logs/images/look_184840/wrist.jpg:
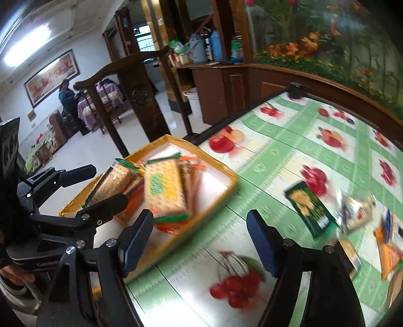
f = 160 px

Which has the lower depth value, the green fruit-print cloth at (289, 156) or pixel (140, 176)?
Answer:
Pixel (140, 176)
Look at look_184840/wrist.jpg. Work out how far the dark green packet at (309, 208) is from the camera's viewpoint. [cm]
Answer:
About 17.7 cm
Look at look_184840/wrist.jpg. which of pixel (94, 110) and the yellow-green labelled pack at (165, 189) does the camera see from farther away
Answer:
Pixel (94, 110)
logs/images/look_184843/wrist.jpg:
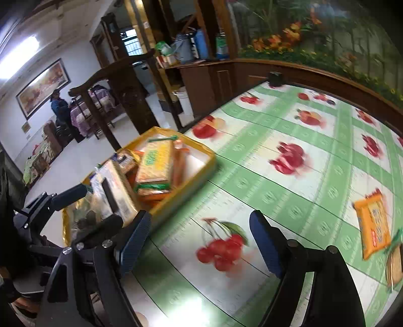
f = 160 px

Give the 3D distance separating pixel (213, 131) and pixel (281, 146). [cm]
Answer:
About 15.7 cm
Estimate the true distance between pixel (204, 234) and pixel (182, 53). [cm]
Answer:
About 167.8 cm
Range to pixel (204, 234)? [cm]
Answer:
About 19.7 cm
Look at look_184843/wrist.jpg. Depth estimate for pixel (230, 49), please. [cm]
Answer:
About 104.0 cm
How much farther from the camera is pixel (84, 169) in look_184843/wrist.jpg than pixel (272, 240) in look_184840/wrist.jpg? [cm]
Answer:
174.0 cm
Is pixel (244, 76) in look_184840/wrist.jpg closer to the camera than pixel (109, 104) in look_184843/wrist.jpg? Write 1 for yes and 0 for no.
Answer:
1
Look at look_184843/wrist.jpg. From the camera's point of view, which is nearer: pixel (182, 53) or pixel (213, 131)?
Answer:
Pixel (213, 131)
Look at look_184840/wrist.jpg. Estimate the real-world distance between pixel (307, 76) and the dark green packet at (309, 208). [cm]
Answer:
About 110.5 cm
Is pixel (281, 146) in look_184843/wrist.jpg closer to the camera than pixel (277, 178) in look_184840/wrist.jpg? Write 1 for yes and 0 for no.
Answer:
0
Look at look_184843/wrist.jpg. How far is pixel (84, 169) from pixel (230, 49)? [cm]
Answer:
About 235.7 cm
